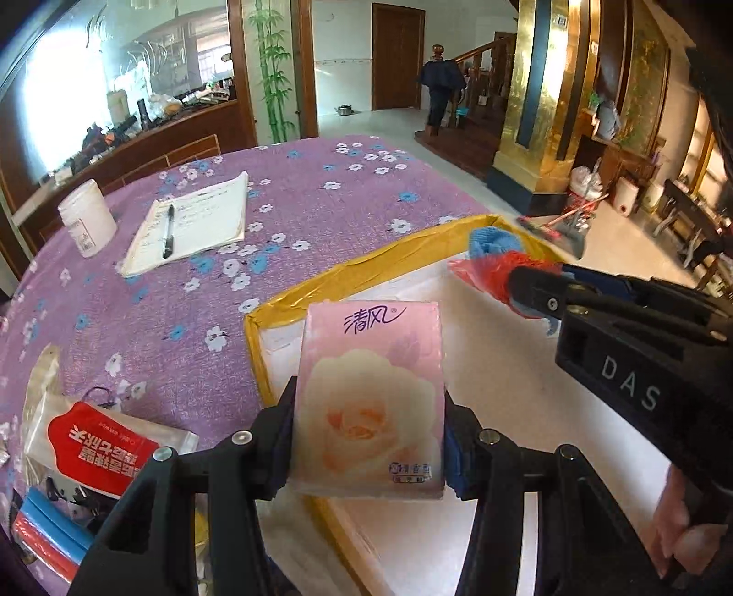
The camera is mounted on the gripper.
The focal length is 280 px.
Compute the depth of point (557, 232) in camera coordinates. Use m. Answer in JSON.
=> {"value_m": 1.546}
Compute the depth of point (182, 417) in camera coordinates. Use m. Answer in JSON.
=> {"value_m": 0.157}
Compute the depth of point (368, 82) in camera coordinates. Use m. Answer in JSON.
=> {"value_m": 3.432}
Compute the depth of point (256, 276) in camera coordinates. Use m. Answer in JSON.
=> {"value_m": 0.246}
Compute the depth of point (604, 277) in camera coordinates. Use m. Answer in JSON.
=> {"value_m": 0.103}
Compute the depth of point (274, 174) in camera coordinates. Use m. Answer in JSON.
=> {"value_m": 0.400}
